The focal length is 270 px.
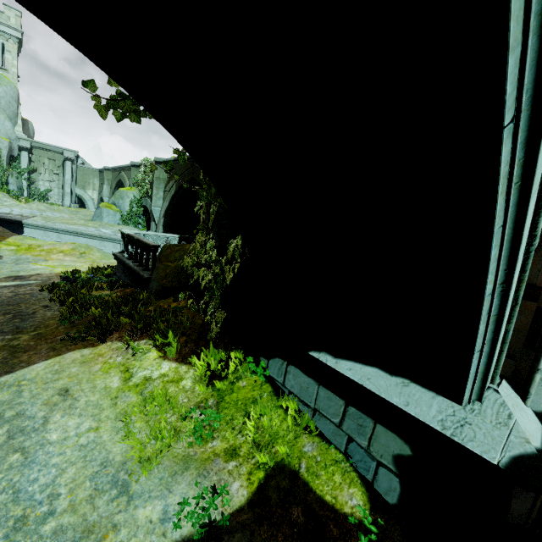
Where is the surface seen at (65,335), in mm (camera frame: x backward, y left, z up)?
(-5750, 4357, -1375)

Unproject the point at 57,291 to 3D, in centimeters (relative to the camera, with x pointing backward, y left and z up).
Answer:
(-787, 621, -60)

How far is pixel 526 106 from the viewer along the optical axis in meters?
1.34

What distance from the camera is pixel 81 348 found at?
5348mm

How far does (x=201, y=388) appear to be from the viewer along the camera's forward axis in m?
4.54

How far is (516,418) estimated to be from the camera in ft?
8.80

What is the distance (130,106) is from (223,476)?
5069 mm

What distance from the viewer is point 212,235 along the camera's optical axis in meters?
6.09

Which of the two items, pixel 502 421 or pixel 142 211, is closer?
pixel 502 421

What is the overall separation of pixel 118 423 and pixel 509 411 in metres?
4.90

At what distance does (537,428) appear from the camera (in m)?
2.79

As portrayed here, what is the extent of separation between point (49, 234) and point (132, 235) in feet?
30.8

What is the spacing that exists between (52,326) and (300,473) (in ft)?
20.0

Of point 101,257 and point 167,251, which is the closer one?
point 167,251

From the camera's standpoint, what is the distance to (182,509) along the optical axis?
302 centimetres

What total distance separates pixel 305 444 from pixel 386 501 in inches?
44.5

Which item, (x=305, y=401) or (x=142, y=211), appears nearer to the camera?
(x=305, y=401)

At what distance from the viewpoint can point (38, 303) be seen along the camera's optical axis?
746 cm

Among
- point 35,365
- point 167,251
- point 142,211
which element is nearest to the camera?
point 35,365

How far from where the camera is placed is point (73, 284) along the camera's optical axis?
879 centimetres

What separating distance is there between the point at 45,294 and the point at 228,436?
25.7 feet

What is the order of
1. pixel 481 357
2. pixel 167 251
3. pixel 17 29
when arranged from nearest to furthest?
pixel 481 357, pixel 167 251, pixel 17 29

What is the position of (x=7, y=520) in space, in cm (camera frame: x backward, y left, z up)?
(-288, 280, -265)
